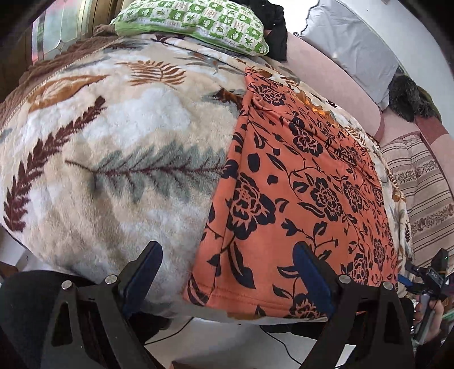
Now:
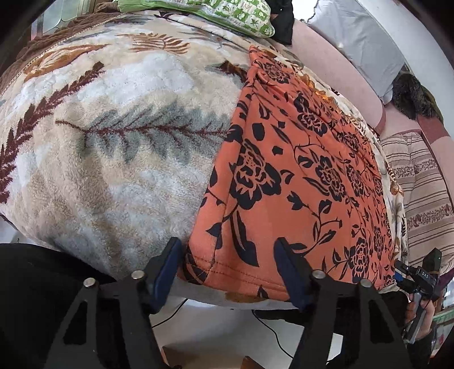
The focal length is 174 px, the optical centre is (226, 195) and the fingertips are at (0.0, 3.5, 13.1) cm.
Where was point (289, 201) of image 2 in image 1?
[283, 228]
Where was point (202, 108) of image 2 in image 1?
[199, 145]
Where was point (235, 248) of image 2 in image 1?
[233, 275]
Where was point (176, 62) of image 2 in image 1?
[173, 97]
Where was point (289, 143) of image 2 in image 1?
[284, 170]
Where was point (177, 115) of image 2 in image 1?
[177, 154]
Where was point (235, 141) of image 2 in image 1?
[230, 177]
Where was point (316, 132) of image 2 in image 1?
[312, 154]
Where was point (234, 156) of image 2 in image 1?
[230, 192]
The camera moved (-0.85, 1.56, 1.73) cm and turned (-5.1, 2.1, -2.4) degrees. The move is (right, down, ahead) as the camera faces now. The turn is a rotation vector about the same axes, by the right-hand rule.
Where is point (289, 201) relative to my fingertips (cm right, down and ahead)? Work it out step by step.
In image 1: (283, 228)
Lens distortion: small
Corrected for the turn = (283, 228) rotated by (5.1, -2.1, 2.4) degrees = (274, 214)
Disparity in x = 274 - 289 = -15 px
Pixels from centre = 274 - 226 = 48 px
Depth = (focal length · move right - pixels from centre · move ahead) / disparity = (174 · (-0.85) - 48 · 1.73) / (-15) = (-147.9 - 83.04) / (-15) = -230.94 / (-15) = 15.4 cm
Right of the camera ≈ 5.8 cm
Down from the camera ≈ 0.6 cm
From the fingertips = (right, down, depth) - fingertips = (5.8, 0.6, 15.4) - (0.0, 3.5, 13.1) = (5.8, -2.9, 2.3) cm
Would closing now pinch that exact spot? no
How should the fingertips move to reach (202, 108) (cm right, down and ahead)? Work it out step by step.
In image 1: (199, 145)
Lens distortion: too large to triangulate
Estimated depth ≈ 16.0 cm
Right of the camera ≈ -2.4 cm
Down from the camera ≈ -8.8 cm
From the fingertips = (right, down, depth) - fingertips = (-2.4, -8.8, 16.0) - (0.0, 3.5, 13.1) = (-2.4, -12.3, 2.9) cm
Would closing now pinch that exact spot? no
